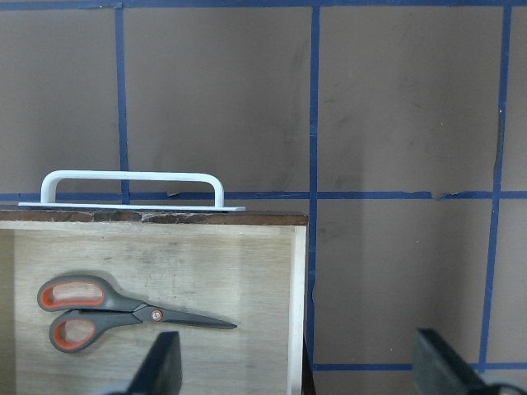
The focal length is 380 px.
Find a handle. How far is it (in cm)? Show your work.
Location: (74, 291)
Edges: (90, 275), (90, 308)
Apparent size = 308 - 275 = 33 px
Real size: about 3.3 cm
Distance = focal length * real size / apparent size = 380 * 3.3 / 33 = 38.0 cm
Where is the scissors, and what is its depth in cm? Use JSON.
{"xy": [97, 308], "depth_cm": 37.7}
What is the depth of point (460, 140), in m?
0.49
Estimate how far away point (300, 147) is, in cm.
48.7
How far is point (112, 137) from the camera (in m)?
0.49
